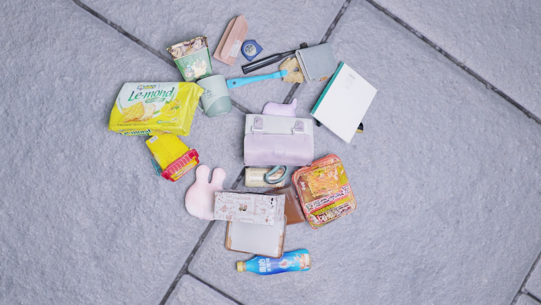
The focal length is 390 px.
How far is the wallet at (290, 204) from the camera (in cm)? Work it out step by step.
Opposite edges: (278, 188), (292, 224)
Actual size ≈ 11.4 cm
Apparent size = √((292 - 278)² + (224 - 188)²) = 39 px
Distance from the camera = focal length × actual size / apparent size = 390 × 11.4 / 39 = 114.0 cm
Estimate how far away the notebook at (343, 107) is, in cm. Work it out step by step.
Opposite edges: (361, 77), (328, 129)
Actual size ≈ 18.5 cm
Apparent size = √((361 - 328)² + (129 - 77)²) = 62 px
Distance from the camera = focal length × actual size / apparent size = 390 × 18.5 / 62 = 116.4 cm
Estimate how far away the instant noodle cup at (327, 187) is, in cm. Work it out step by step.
Opposite edges: (312, 162), (337, 219)
Actual size ≈ 18.4 cm
Apparent size = √((337 - 312)² + (219 - 162)²) = 62 px
Distance from the camera = focal length × actual size / apparent size = 390 × 18.4 / 62 = 115.7 cm
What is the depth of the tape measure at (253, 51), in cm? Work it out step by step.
Opposite edges: (243, 55), (257, 42)
Actual size ≈ 5.5 cm
Apparent size = √((257 - 243)² + (55 - 42)²) = 19 px
Distance from the camera = focal length × actual size / apparent size = 390 × 5.5 / 19 = 112.9 cm
